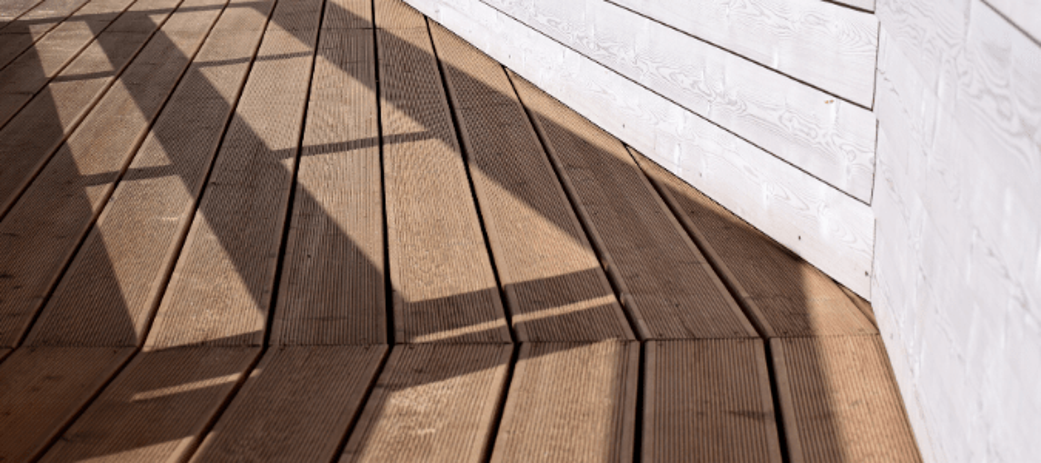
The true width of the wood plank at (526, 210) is 0.13 m.
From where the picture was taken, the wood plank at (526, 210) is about 2.17 m away.
